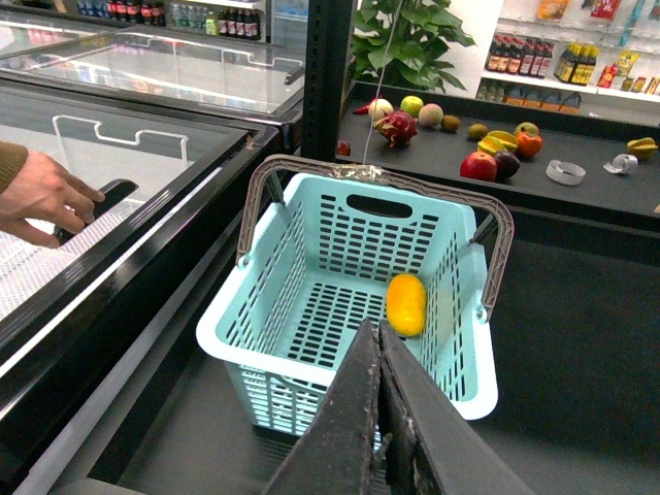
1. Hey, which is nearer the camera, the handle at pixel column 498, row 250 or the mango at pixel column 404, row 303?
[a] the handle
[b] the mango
[a]
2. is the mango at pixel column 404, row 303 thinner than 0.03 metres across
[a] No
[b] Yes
[a]
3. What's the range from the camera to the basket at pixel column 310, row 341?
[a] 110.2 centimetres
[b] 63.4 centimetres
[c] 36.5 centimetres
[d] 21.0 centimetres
[b]
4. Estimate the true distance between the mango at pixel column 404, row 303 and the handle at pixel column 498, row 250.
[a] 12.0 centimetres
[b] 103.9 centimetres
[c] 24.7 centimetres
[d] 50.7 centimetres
[c]
